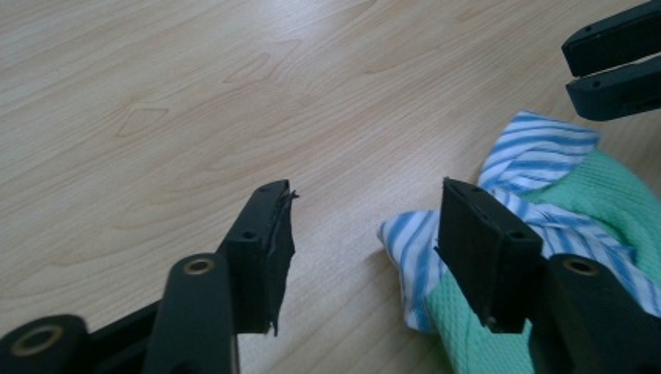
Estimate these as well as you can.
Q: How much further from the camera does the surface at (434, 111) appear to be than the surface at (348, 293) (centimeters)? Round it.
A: Roughly 5 cm.
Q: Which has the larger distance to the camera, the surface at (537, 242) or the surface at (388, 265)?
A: The surface at (388, 265).
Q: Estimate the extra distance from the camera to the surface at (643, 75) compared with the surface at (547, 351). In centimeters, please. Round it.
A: Roughly 7 cm.
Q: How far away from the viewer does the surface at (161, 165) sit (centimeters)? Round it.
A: Roughly 19 cm.
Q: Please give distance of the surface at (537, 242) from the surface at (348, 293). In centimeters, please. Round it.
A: Roughly 11 cm.
